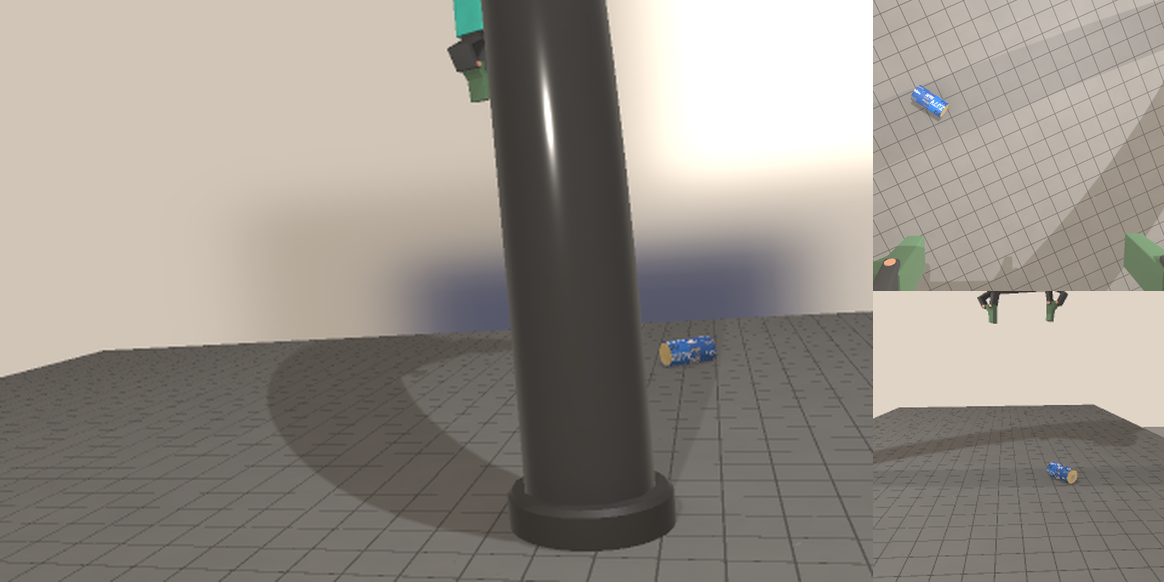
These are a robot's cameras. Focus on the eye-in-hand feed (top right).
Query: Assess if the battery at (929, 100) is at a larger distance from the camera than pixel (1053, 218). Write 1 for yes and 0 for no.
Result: 0
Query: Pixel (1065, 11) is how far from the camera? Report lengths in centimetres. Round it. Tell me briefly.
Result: Somewhere near 40 cm.
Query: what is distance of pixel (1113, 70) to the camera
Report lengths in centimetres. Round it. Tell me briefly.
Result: It's roughly 41 cm from the lens.
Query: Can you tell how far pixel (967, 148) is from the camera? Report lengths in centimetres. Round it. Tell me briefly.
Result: 40 cm from the camera.
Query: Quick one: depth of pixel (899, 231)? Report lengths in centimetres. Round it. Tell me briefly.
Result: Pixel (899, 231) sits about 40 cm away.
